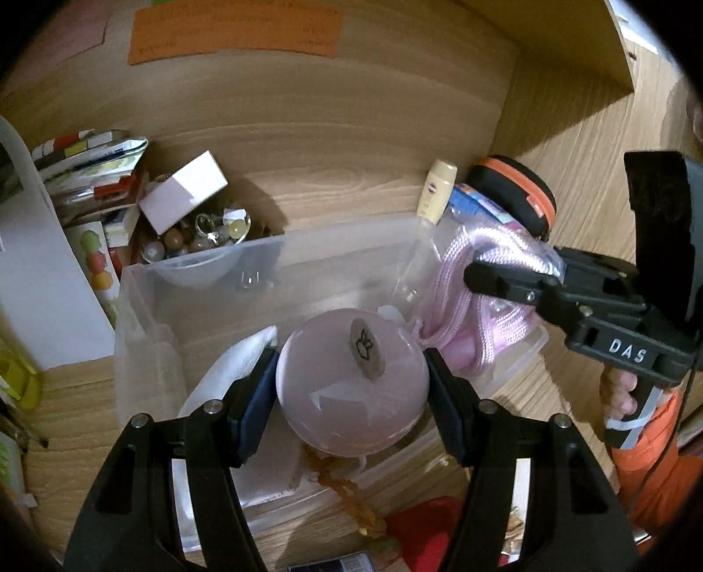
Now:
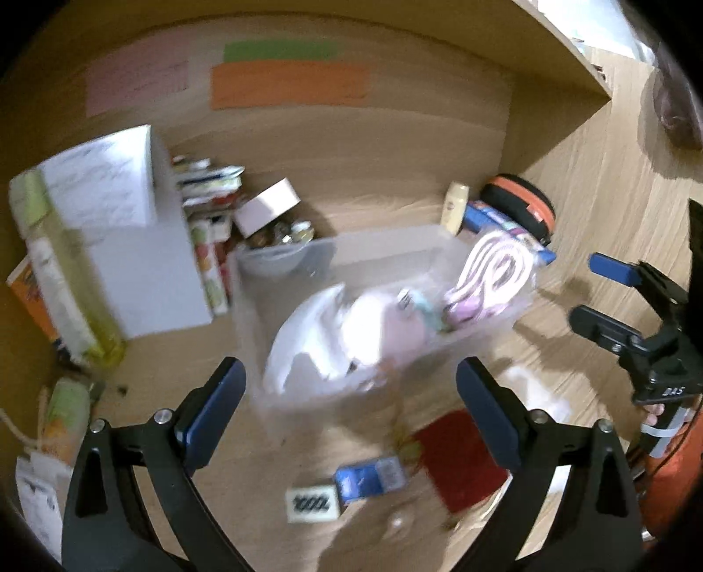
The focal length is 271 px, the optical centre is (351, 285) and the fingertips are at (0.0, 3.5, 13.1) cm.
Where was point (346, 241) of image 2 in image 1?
[294, 238]
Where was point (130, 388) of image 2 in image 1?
[51, 439]
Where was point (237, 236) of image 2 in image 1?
[149, 233]
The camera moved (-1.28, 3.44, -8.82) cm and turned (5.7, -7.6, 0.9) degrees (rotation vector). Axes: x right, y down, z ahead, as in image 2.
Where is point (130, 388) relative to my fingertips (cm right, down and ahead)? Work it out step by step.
Match in image 1: (51, 439)
Lens distortion: too large to triangulate
Depth by eye ≈ 18.4 cm
Right of the camera ≈ -21.7 cm
Down from the camera ≈ 10.1 cm
Offset = (right, down, depth) - fingertips = (-21.7, 10.1, 18.4) - (0.0, 3.5, 13.1) = (-21.7, 6.6, 5.3) cm
Between the fingers? no
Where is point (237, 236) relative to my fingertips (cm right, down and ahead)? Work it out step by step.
Match in image 1: (149, 233)
Lens distortion: too large to triangulate
Depth by eye ≈ 28.5 cm
Right of the camera ≈ -13.0 cm
Down from the camera ≈ -5.6 cm
Offset = (right, down, depth) - fingertips = (-13.0, -5.6, 28.5) - (0.0, 3.5, 13.1) = (-13.0, -9.1, 15.4) cm
Between the fingers? no
